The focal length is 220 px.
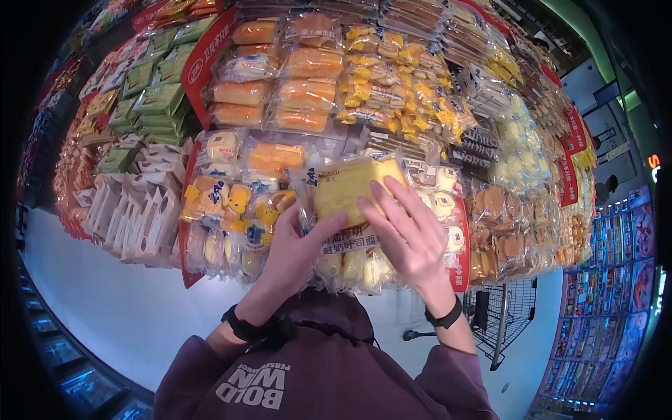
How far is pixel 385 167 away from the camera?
241 millimetres

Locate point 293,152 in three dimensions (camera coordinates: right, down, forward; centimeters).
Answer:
(-8.3, -10.3, 33.3)

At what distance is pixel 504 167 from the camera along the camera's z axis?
41.7 cm

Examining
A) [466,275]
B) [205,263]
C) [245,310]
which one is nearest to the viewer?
[245,310]

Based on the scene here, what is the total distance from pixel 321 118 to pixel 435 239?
11.13 inches

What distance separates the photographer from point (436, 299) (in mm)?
270

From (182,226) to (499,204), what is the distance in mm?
653

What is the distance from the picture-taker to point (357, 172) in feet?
0.778

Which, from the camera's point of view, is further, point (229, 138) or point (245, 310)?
point (229, 138)

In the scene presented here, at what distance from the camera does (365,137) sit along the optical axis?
39.5 cm

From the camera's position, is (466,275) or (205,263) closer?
(205,263)

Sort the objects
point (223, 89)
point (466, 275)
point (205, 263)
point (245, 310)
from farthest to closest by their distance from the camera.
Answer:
point (466, 275)
point (205, 263)
point (223, 89)
point (245, 310)

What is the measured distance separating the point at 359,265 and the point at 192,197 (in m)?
0.315

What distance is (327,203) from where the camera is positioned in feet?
0.752

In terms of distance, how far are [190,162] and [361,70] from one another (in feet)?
1.095

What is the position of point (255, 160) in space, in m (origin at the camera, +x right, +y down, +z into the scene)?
(-0.144, -0.090, 0.321)

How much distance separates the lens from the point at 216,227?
341mm

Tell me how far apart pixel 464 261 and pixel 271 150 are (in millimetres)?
463

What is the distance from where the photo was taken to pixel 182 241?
299 mm

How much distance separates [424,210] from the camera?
0.737 ft

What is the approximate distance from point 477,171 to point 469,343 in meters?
0.406

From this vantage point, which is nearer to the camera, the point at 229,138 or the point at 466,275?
the point at 229,138

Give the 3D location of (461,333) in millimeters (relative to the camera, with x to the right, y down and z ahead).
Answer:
(195, 195, 282)
